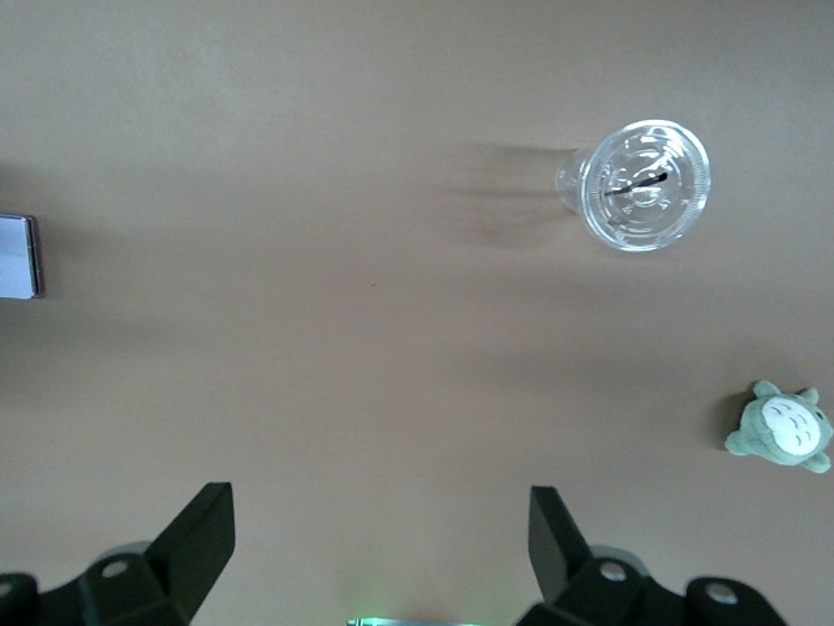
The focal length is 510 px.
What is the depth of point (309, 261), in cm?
53.1
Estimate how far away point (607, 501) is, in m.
0.631
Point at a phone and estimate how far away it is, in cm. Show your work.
Position in the image: (21, 281)
Endpoints: (21, 215), (21, 298)
Size in the image = 298 - 215 = 83 px
True size ≈ 8.4 cm
Depth = focal length * true size / size in the image = 510 * 8.4 / 83 = 51.6 cm
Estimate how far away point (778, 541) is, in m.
0.658
